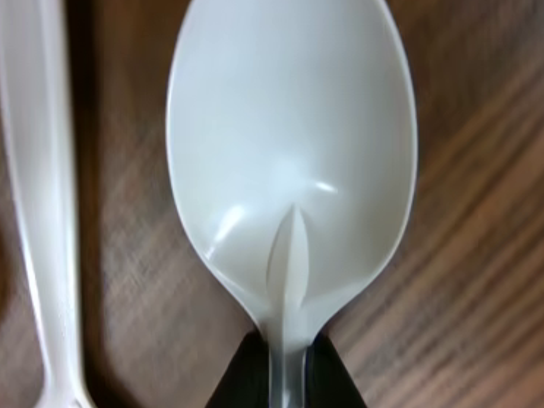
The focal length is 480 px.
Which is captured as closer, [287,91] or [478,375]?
[287,91]

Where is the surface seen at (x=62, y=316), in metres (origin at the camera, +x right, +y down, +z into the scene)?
(-0.042, 0.022, 0.097)

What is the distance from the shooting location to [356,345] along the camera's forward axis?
0.313 ft

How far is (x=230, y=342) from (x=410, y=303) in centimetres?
3.7

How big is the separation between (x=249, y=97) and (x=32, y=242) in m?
0.050

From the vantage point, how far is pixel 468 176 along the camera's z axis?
0.079m

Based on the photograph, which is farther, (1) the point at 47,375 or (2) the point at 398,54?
(1) the point at 47,375

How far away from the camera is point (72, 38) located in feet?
0.249

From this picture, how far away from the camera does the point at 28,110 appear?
0.081 meters

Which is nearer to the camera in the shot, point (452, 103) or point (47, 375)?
point (452, 103)

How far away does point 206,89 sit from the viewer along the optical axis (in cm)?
7.7

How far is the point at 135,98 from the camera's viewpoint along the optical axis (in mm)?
79

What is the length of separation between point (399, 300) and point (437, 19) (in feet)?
0.166

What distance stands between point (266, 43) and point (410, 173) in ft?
0.105

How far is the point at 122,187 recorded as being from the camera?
86mm

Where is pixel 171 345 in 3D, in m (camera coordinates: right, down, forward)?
(-0.020, 0.029, 0.100)

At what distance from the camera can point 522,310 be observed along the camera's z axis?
8.9 centimetres
